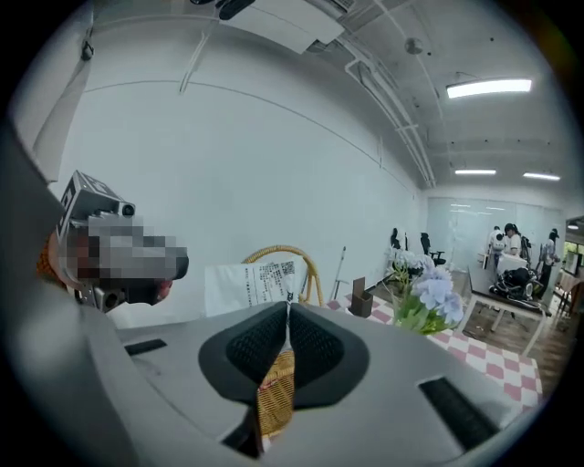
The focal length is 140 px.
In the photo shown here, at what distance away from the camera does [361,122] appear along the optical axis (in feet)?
4.87

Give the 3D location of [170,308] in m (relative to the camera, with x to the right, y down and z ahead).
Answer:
(-0.839, 0.537, 0.708)

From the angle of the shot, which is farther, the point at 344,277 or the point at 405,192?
the point at 405,192

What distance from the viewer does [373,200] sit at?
173.6 cm

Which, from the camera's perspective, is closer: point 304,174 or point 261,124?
point 261,124

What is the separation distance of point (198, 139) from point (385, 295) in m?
2.87

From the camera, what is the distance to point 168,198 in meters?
0.67

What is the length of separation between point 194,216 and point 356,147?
1.86m

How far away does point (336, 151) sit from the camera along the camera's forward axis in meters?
1.29

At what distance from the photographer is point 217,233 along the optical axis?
2.811ft

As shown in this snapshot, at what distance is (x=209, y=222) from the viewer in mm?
821

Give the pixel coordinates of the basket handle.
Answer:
(308, 264)

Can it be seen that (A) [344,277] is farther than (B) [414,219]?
No

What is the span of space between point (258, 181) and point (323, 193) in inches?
24.73

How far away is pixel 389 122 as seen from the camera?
1.90 meters

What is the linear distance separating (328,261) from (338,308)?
87.8 centimetres

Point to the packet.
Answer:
(250, 285)

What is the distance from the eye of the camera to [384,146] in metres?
1.83

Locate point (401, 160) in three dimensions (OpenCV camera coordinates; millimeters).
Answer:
(2370, -1545, 2236)
